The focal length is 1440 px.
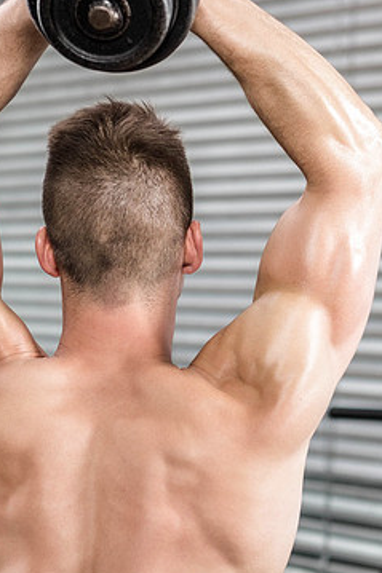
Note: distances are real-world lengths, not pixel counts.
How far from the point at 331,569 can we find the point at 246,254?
38.9 inches

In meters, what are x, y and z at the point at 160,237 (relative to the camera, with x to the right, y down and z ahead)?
(-0.03, -0.05, 1.43)

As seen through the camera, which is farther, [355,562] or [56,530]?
[355,562]

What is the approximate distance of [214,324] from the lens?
451 centimetres

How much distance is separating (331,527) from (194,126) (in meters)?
1.35

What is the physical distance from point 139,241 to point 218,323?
3090mm

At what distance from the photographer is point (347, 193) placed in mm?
1432

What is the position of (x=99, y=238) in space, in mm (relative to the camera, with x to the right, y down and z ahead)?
(-90, -47, 1423)

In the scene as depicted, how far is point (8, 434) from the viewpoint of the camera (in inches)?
54.7

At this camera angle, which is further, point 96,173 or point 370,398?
point 370,398

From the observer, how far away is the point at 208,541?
136 cm

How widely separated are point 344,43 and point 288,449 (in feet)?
9.66

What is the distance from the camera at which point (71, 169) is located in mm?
1441

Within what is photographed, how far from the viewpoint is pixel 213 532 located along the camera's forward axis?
1354mm

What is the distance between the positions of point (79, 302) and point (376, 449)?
2.72 m

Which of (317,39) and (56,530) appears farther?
(317,39)

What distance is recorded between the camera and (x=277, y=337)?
1384mm

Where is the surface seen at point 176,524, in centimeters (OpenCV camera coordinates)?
(-1, 23, 135)

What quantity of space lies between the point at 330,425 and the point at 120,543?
2852 mm

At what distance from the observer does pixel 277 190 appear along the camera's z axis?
4337mm

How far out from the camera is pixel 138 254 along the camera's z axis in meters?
1.43
